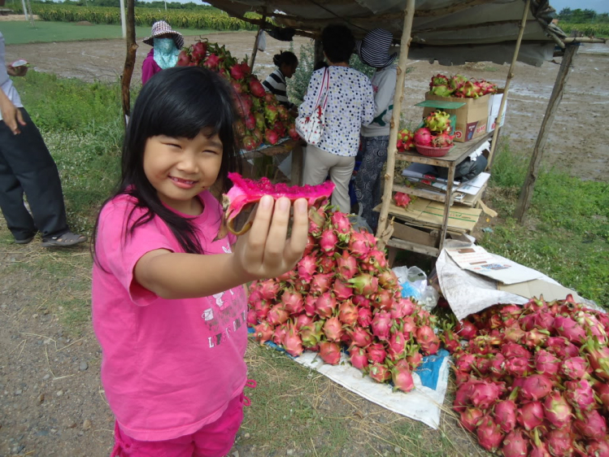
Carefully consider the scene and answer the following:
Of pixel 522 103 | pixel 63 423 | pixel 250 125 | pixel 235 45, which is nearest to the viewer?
pixel 63 423

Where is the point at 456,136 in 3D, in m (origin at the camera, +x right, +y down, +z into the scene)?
(1.54, -0.93, 4.03)

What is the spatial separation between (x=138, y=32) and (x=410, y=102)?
3569 cm

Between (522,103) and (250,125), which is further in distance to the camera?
(522,103)

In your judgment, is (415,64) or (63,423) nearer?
(63,423)

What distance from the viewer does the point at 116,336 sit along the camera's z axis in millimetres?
1190

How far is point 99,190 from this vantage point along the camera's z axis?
4999 millimetres

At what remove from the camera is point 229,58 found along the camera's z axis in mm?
4258

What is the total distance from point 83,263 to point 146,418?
299 cm

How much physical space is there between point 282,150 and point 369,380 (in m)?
2.60

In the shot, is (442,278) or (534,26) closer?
(442,278)

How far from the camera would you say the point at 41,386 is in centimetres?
258

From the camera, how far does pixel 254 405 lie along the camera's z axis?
98.4 inches

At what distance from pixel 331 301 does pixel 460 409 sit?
106 cm

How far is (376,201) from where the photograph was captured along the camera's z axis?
491cm

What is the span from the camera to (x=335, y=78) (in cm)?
380

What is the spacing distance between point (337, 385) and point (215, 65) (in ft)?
10.7

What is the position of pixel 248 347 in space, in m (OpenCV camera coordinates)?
(-0.41, 0.87, 2.93)

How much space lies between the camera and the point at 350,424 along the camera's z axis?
242 cm

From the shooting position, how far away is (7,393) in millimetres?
2522

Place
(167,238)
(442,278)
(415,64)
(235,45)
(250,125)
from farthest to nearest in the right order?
(235,45), (415,64), (250,125), (442,278), (167,238)

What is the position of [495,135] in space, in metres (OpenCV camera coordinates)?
(2.53, -1.23, 5.27)

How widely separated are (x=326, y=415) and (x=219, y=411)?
1238 millimetres
